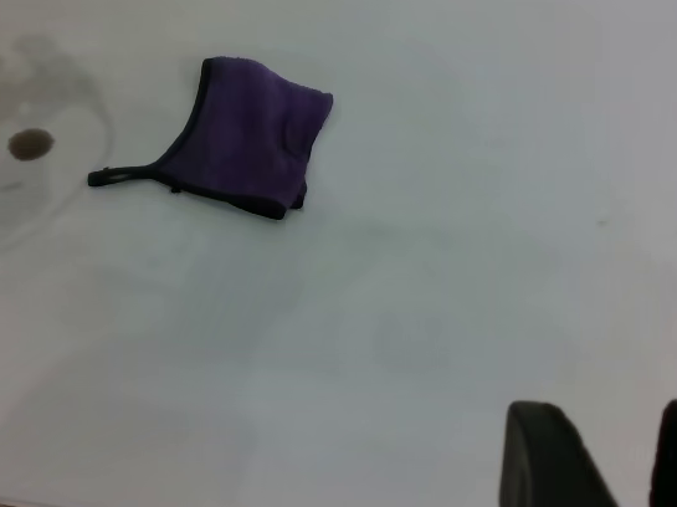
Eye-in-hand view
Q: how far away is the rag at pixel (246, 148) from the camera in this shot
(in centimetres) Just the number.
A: 57.9
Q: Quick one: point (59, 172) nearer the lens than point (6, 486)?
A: No
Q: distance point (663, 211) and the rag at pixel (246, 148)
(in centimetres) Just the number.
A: 31.7
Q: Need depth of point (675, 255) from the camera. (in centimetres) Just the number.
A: 55.9
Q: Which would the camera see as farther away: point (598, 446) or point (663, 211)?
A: point (663, 211)
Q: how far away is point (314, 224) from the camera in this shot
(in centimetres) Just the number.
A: 55.4
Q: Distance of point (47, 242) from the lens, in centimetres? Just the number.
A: 53.2
